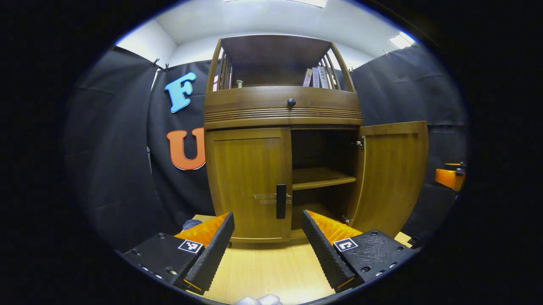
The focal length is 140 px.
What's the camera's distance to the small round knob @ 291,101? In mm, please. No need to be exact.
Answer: Roughly 370 mm from the viewpoint.
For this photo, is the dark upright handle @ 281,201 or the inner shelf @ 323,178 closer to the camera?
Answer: It's the dark upright handle.
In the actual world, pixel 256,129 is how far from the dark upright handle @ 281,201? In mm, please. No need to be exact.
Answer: Roughly 257 mm in a straight line.
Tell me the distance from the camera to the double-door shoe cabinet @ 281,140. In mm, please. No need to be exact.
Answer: The double-door shoe cabinet @ 281,140 sits about 397 mm away.
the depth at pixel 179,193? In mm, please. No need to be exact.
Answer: Pixel 179,193 sits about 742 mm away.
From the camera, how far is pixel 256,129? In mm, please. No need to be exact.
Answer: Close to 391 mm.
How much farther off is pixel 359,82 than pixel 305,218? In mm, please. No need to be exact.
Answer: The gap is 705 mm.
